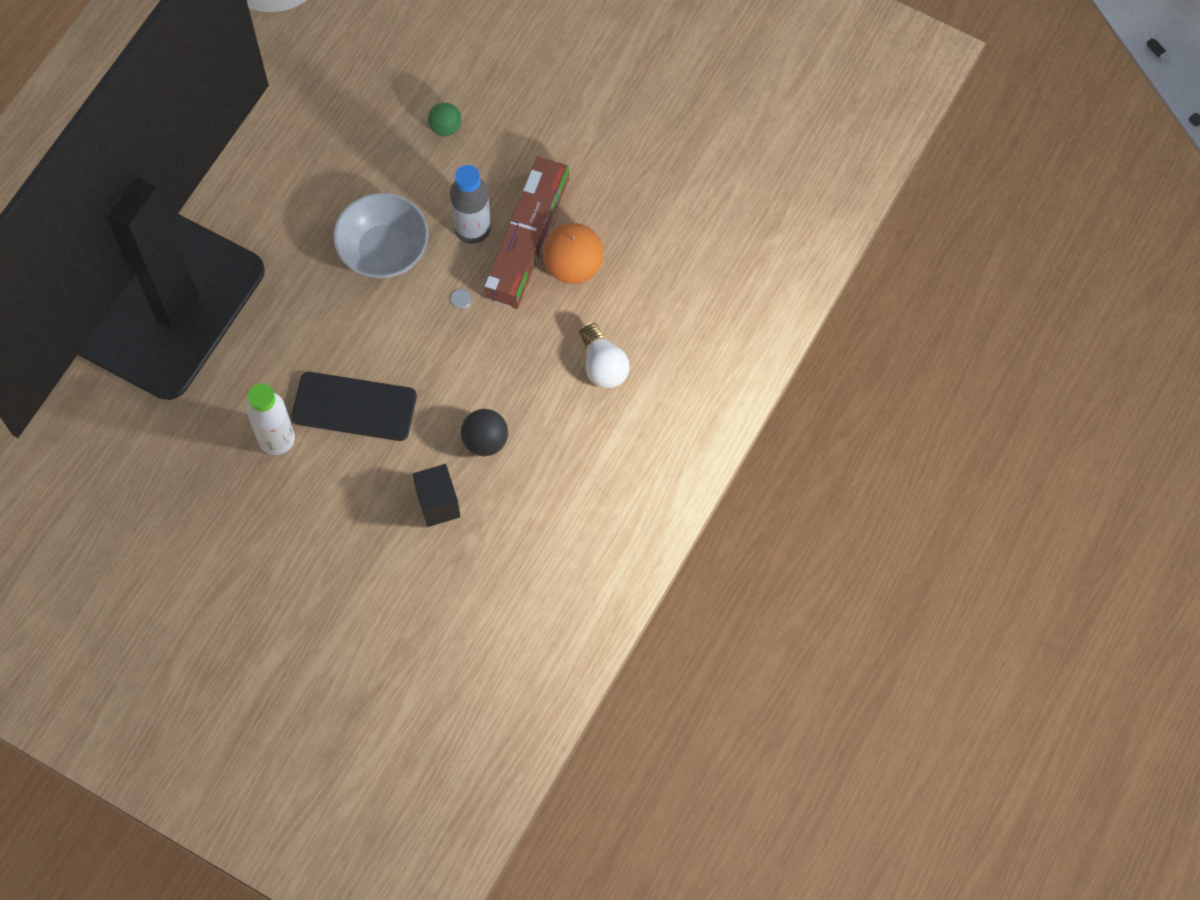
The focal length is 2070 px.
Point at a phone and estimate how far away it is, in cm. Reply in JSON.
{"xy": [354, 406], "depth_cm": 249.1}
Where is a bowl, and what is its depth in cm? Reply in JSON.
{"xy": [381, 235], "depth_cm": 258.2}
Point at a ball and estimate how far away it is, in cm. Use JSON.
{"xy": [444, 119], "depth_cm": 260.3}
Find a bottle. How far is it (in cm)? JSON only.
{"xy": [269, 420], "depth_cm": 238.6}
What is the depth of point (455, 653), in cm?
238.7
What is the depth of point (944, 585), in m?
3.061
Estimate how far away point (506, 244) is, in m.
2.541
